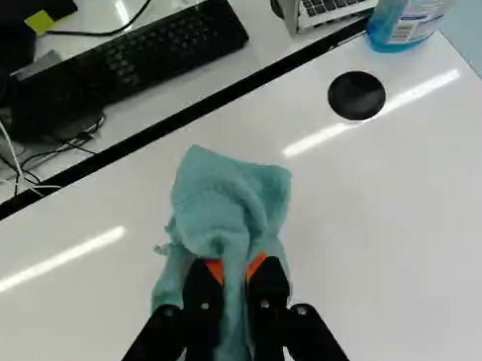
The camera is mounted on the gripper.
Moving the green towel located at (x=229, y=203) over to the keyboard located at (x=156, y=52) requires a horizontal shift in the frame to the left.
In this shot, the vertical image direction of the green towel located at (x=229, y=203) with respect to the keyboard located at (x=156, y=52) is down.
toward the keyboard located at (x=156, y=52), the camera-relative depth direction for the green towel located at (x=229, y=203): farther
